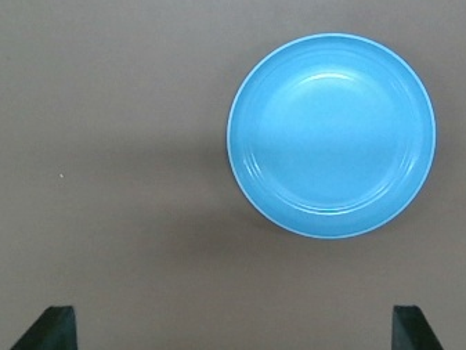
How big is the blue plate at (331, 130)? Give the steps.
True size ≈ 19.7 cm
Edge pixels: (227, 135), (434, 135)
Size in pixels = 434 - 227 = 207 px
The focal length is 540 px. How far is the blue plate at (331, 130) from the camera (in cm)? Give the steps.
Depth = focal length × true size / size in pixels = 540 × 19.7 / 207 = 51.4 cm
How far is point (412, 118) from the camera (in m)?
0.517
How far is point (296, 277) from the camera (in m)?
0.550
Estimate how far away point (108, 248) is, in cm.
54.3
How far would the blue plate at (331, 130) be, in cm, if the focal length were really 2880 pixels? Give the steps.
Depth = focal length × true size / size in pixels = 2880 × 19.7 / 207 = 274.1 cm
